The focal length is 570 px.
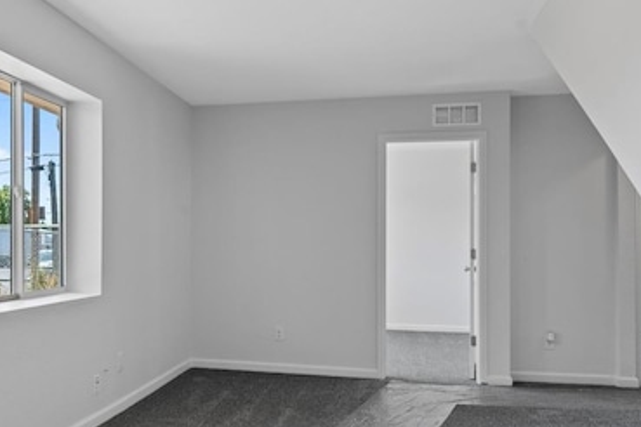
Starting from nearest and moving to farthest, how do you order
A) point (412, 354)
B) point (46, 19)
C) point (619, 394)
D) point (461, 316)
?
1. point (46, 19)
2. point (619, 394)
3. point (412, 354)
4. point (461, 316)

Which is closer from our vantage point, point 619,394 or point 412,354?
point 619,394

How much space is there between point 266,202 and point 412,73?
167 centimetres

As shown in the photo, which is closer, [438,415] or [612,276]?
[438,415]

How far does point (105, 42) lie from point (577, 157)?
390cm

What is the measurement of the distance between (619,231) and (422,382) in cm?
203

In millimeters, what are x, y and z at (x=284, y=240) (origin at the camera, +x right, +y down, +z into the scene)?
(-347, 254, 5236)

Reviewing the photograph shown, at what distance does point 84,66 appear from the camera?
3.38 meters

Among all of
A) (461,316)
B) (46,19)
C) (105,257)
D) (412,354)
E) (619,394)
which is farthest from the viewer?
(461,316)

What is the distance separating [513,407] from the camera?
4226mm

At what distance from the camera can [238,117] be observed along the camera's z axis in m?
5.36

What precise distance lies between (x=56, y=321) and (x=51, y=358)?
20 cm

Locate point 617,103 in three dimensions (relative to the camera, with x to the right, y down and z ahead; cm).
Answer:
(121, -44, 260)

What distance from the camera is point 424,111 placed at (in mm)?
5167

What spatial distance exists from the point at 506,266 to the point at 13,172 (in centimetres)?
381

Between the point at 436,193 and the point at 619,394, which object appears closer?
the point at 619,394

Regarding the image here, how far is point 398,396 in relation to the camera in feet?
14.6

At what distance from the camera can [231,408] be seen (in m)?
3.93

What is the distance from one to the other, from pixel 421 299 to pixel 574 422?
403cm

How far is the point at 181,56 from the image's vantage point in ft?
13.0

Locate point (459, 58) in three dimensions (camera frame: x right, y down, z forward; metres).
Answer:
(0.94, -1.06, 4.24)

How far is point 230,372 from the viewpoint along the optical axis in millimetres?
5030

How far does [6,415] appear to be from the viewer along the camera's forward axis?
2564mm
